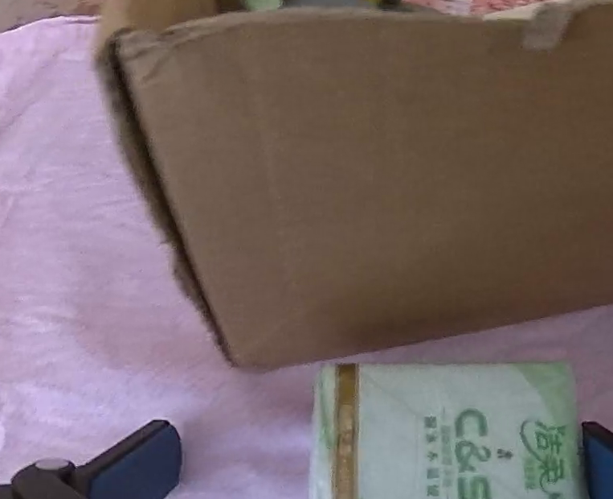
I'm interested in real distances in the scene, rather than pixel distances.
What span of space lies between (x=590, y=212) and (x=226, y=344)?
0.093m

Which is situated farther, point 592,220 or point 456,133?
point 592,220

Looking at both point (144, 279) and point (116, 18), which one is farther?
point (144, 279)

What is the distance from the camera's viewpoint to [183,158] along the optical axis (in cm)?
9.7

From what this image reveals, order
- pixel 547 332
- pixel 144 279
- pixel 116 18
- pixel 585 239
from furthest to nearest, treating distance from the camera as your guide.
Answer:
pixel 144 279 → pixel 547 332 → pixel 585 239 → pixel 116 18

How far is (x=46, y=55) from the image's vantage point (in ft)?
0.908

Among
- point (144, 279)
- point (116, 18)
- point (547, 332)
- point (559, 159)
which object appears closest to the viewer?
point (116, 18)

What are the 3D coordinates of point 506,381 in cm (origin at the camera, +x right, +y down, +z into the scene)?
(4.3, 2.8, 12.1)

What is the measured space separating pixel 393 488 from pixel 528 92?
77 mm

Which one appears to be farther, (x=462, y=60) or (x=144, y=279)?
(x=144, y=279)

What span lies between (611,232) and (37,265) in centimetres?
17.7

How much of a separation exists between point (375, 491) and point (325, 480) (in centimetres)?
1.5

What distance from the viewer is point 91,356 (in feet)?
0.556

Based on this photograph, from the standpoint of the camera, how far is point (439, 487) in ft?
0.353

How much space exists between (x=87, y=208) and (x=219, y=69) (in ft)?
0.465

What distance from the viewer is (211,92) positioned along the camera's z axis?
87 mm

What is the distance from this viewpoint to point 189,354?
0.168 metres

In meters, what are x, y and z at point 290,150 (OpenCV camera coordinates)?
(-0.003, -0.016, 0.097)

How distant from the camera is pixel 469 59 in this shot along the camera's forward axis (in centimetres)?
8.4

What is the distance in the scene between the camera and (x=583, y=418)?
0.470 feet

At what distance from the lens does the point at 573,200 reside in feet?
0.368

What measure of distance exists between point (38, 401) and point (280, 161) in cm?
11.4

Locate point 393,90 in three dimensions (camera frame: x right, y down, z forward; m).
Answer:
(0.013, -0.024, 0.088)
